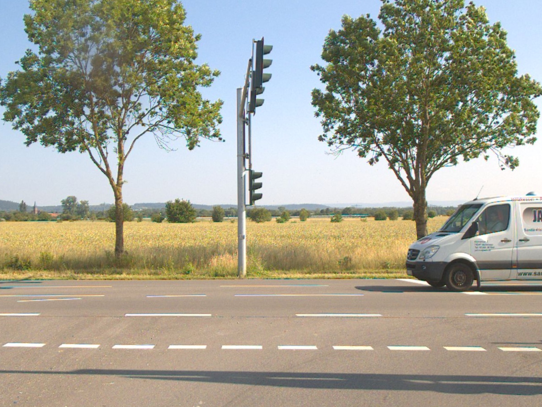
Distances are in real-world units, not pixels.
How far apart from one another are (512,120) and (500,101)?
3.56 m

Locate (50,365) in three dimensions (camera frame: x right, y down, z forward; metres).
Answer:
(-2.37, 1.67, 7.74)

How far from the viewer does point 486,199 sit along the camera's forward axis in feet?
61.5

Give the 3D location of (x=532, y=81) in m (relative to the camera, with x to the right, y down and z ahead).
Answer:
(11.75, -5.19, 33.62)

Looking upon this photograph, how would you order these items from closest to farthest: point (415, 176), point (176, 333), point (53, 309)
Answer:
point (176, 333)
point (53, 309)
point (415, 176)

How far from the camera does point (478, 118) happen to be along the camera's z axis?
3712 cm

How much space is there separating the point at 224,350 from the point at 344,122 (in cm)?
2480

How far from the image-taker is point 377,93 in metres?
34.0

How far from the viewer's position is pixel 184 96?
3335 cm

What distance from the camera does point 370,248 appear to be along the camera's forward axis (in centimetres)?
3942

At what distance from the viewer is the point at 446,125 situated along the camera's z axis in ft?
109

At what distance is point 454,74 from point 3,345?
3047 centimetres

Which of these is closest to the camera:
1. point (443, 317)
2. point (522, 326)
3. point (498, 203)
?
point (522, 326)

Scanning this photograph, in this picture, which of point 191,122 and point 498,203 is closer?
point 498,203

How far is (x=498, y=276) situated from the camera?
18174 mm

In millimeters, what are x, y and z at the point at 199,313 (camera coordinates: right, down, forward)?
(-1250, 1848, 12799)

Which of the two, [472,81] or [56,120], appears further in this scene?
[56,120]

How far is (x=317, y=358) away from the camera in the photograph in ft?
27.7

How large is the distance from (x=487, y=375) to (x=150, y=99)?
25.5m

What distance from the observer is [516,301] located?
15226 millimetres

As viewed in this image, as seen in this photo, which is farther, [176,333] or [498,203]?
[498,203]

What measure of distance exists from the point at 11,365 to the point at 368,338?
15.4 feet

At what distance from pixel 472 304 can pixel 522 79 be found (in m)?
21.0
